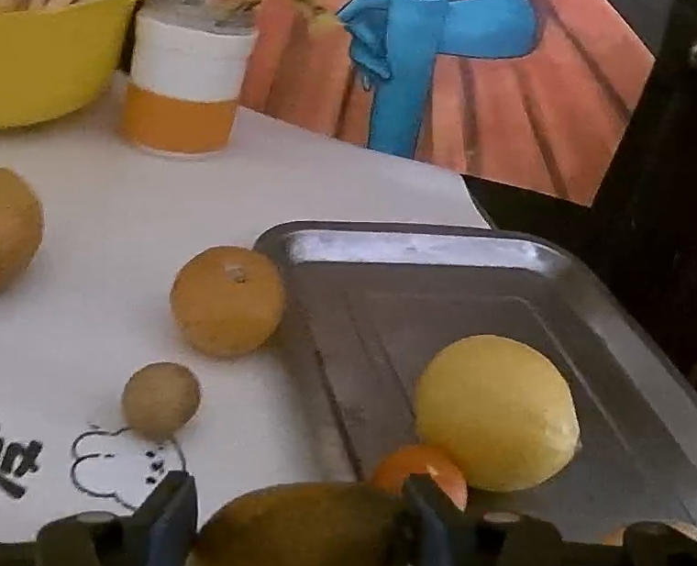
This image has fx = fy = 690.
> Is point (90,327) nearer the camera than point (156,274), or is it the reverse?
Point (90,327)
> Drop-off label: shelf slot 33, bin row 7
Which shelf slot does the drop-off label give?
Slot 33
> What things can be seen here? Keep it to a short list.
Fruit, a tray, a bowl, a tub, a picture
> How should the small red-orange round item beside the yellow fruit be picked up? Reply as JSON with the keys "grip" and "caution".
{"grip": "close the jaws gently around its sides", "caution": "it may be soft, so avoid squeezing hard or knocking the yellow fruit next to it"}
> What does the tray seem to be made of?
Metal
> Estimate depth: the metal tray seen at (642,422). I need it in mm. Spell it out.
Three hundred eleven millimetres
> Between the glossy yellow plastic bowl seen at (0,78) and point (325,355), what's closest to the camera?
Point (325,355)
